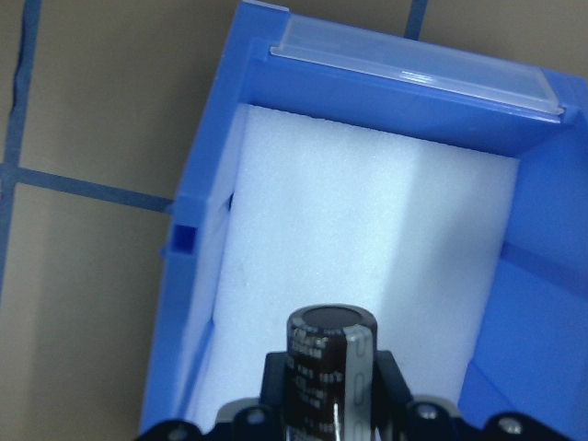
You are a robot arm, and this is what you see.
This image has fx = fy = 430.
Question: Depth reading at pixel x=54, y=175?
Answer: About 0.273m

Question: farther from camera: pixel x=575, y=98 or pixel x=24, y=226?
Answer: Pixel x=24, y=226

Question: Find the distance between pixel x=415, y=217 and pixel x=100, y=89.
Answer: About 0.215m

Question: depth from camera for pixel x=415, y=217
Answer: About 0.277m

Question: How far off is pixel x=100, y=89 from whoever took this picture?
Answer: About 0.265m

